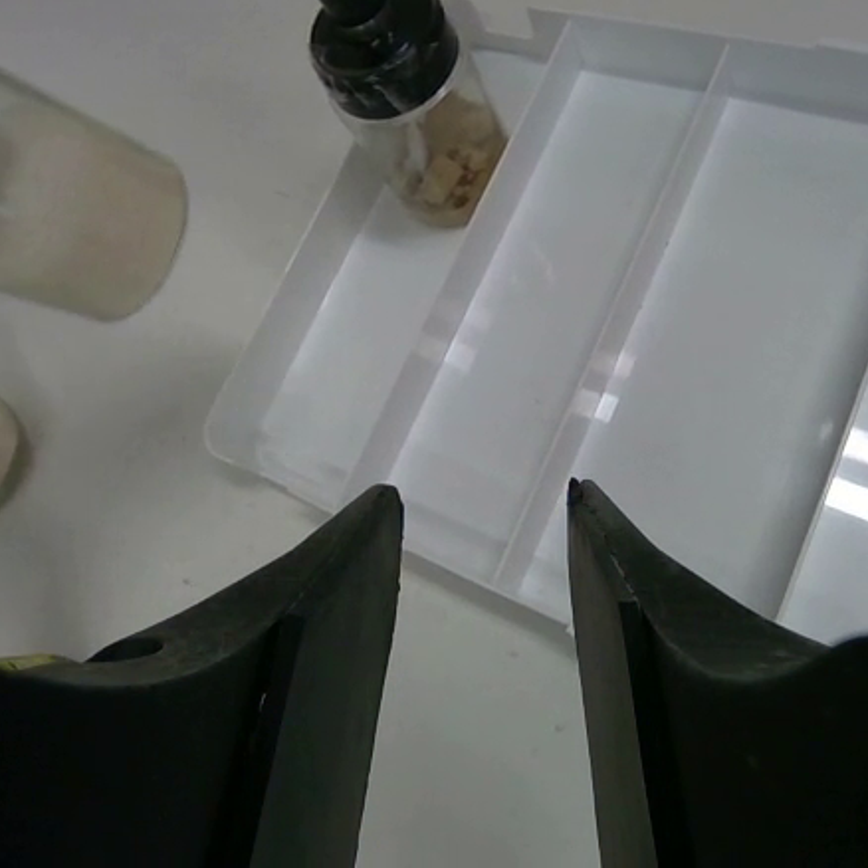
Q: With respect to the gripper, is the pale-filled bottle at 62,205 located on the left or on the right?
A: left
Q: Report the distance the pale-filled bottle at 62,205 lies ahead of the fingertips along the gripper's heading. (in millimeters)
A: 114 millimetres
